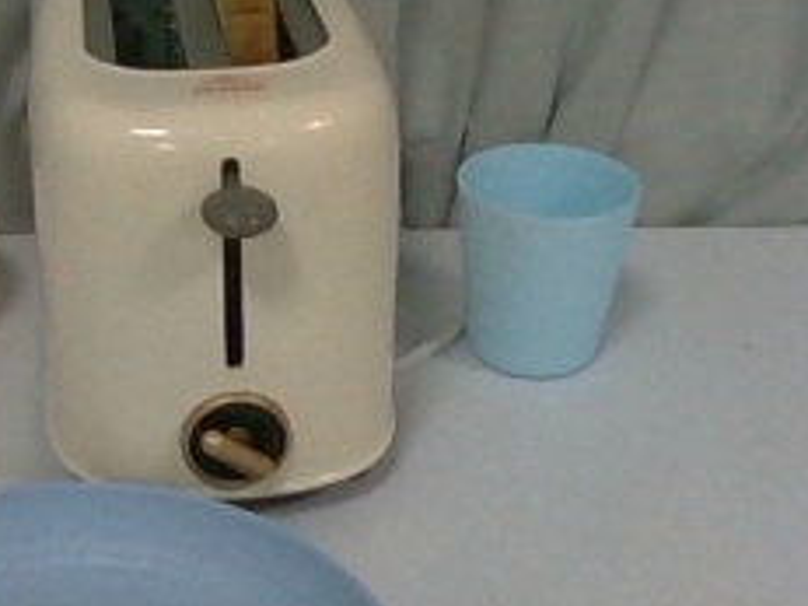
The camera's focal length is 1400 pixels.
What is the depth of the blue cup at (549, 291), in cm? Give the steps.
Physical size: about 10.5 cm
Edge pixels: (549, 145), (549, 376)
Size in the image = 376 - 145 = 231 px
Depth = focal length * physical size / size in the image = 1400 * 10.5 / 231 = 63.6 cm
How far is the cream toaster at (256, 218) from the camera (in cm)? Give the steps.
Physical size: about 12.6 cm
Edge pixels: (36, 218), (397, 218)
Size in the image = 397 - 36 = 361 px
Depth = focal length * physical size / size in the image = 1400 * 12.6 / 361 = 48.9 cm
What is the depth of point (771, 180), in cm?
71.9
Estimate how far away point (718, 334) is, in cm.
64.4
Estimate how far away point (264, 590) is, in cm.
47.7
